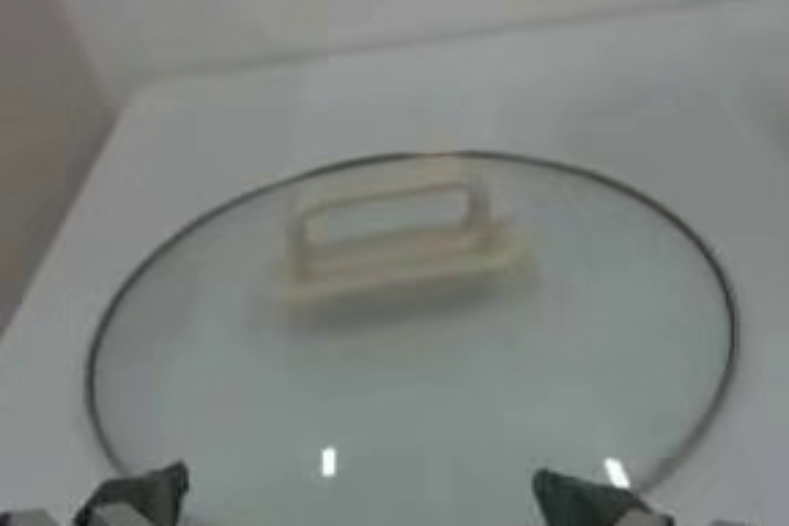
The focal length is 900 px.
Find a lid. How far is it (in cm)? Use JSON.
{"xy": [434, 324], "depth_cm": 39.2}
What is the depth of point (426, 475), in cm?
32.5
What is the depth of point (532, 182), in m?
0.472
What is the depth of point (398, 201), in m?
0.378
